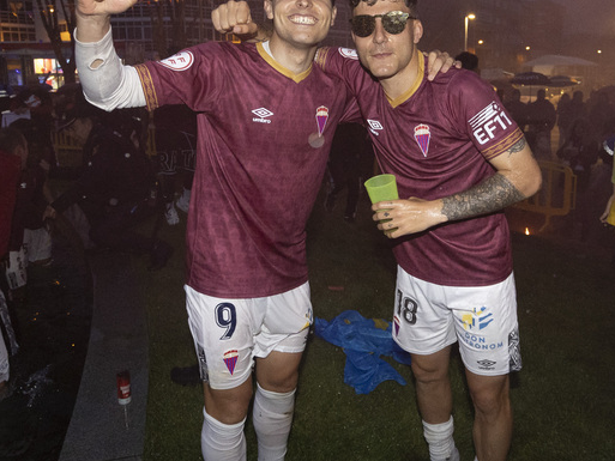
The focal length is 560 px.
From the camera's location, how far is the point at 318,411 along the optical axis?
4504 mm

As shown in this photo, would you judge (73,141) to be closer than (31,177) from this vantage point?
No

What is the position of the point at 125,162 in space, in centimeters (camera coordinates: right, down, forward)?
(-257, -106, 833)

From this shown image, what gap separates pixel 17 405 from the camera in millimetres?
5196

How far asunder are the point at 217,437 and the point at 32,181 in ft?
19.3

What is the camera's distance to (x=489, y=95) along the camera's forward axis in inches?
99.9

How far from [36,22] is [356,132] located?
2392 inches

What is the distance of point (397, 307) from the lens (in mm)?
3175

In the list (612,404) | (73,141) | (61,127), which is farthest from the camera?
(73,141)

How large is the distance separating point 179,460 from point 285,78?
2719 mm

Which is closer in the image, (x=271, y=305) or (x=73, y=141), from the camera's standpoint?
(x=271, y=305)

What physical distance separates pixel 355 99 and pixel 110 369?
127 inches

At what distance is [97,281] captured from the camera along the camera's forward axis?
7.18 m

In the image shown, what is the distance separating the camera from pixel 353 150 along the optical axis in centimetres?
895

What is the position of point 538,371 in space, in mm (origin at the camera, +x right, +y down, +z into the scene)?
(2051, 1203, 4898)

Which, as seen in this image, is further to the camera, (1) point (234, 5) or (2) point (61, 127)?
(2) point (61, 127)

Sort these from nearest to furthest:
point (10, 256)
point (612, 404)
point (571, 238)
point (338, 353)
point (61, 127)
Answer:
point (612, 404) < point (338, 353) < point (10, 256) < point (571, 238) < point (61, 127)

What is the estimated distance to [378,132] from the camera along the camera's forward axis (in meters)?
2.95

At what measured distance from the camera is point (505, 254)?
2.89 metres

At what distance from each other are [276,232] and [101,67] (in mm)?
1088

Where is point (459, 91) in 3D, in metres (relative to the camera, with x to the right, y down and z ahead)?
(0.73, -0.67, 2.54)

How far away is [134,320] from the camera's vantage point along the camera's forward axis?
604cm

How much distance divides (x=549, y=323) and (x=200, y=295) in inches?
170
